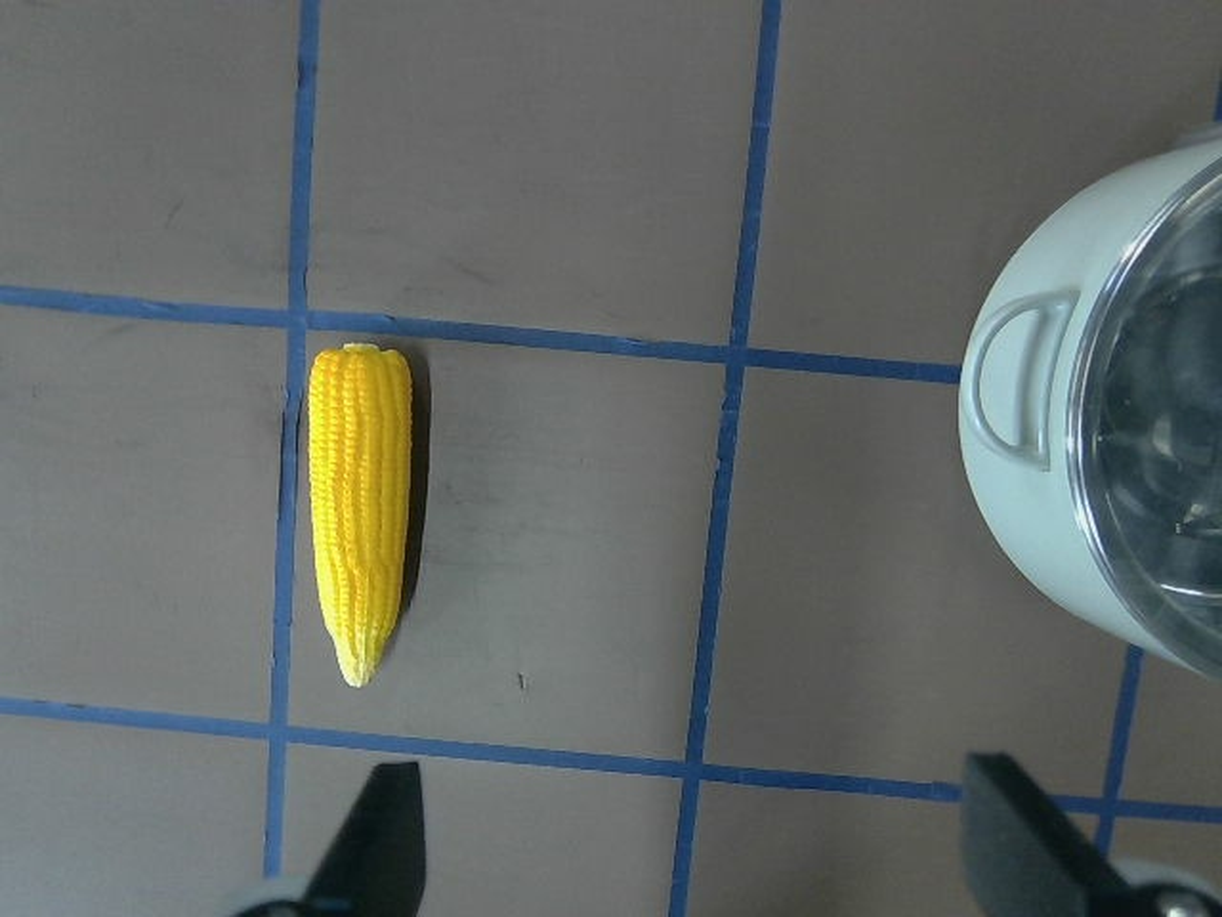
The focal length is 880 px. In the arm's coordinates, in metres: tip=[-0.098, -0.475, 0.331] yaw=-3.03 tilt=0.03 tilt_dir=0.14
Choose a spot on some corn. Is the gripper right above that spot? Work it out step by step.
Corn: at (358, 383)
Going straight down, the gripper lands at: (654, 501)
Error right in the image ≈ -0.148 m
Error up in the image ≈ 0.068 m
Image right, in the arm's axes = (cos(yaw), sin(yaw)) = (cos(-3.03), sin(-3.03)) = (-0.994, -0.111)
Image up, in the arm's axes = (-sin(yaw), cos(yaw)) = (0.111, -0.994)
Move = error right · image right + error up · image up = -0.148 · (-0.994, -0.111) + 0.068 · (0.111, -0.994) = (0.155, -0.051) m
Goal = tip + move = (-0.098, -0.475) + (0.155, -0.051) = (0.057, -0.526) m
Length of the move = √(0.155² + (-0.051)²) = 0.163 m
Lined up (within 0.02 m)? 0.163 ≥ 0.02, so no
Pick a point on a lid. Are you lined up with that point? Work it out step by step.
Lid: at (1148, 371)
Going straight down, the gripper lands at: (654, 501)
Error right in the image ≈ 0.238 m
Error up in the image ≈ 0.069 m
Image right, in the arm's axes = (cos(yaw), sin(yaw)) = (cos(-3.03), sin(-3.03)) = (-0.994, -0.111)
Image up, in the arm's axes = (-sin(yaw), cos(yaw)) = (0.111, -0.994)
Move = error right · image right + error up · image up = 0.238 · (-0.994, -0.111) + 0.069 · (0.111, -0.994) = (-0.229, -0.095) m
Goal = tip + move = (-0.098, -0.475) + (-0.229, -0.095) = (-0.327, -0.570) m
Length of the move = √((-0.229)² + (-0.095)²) = 0.248 m
Lined up (within 0.02 m)? 0.248 ≥ 0.02, so no
